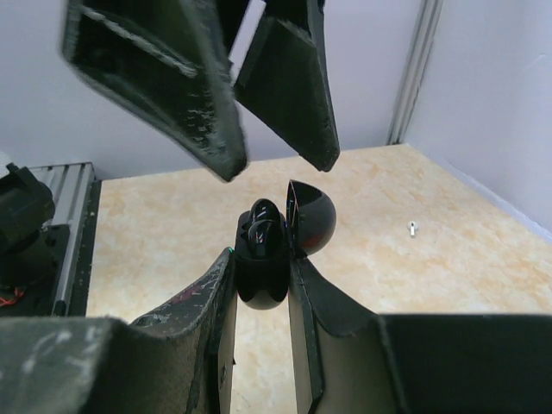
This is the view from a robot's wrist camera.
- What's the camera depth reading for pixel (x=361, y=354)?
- 4.4 centimeters.
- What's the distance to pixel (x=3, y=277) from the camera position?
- 39.6 centimeters.
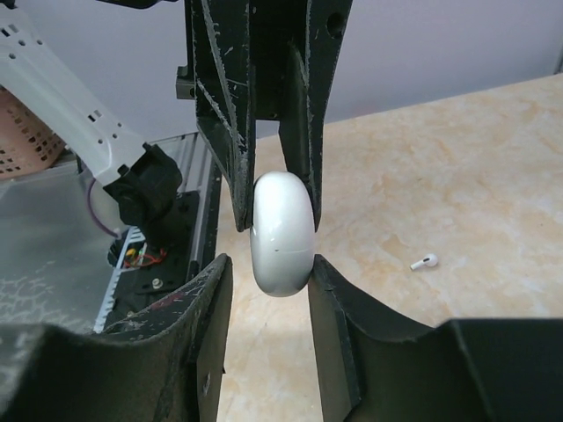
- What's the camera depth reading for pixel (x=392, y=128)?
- 61.9 centimeters.
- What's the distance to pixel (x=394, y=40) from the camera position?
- 64.1 centimeters.
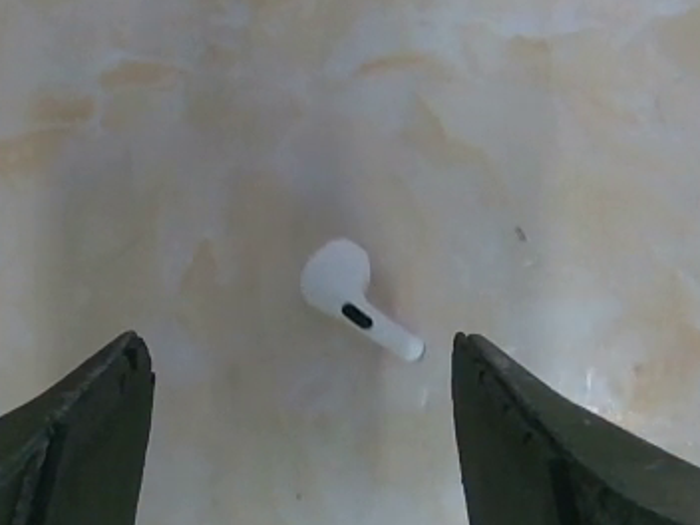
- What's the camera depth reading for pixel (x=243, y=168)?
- 17.3 centimeters.
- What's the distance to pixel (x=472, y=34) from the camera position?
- 17.4 centimeters.
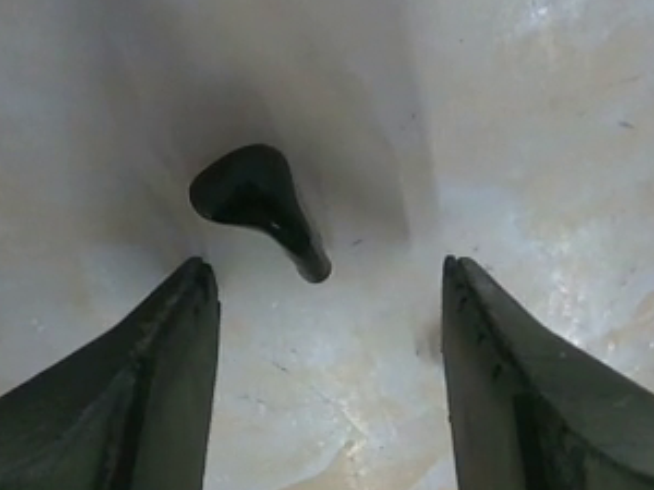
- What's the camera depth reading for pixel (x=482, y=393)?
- 11.1 centimeters.
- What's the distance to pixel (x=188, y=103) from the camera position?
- 13.2 centimeters.
